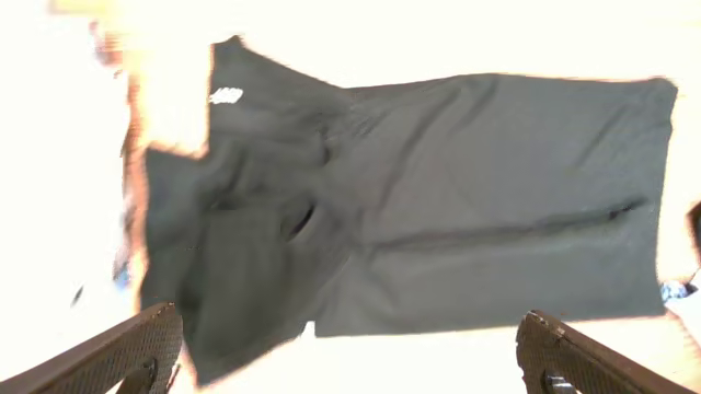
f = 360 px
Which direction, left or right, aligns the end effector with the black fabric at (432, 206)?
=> right
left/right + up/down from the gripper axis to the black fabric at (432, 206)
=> right by 9.1 centimetres, down by 11.6 centimetres
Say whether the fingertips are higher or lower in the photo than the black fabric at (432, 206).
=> lower
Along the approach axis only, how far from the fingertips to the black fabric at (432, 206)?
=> 29.2 centimetres
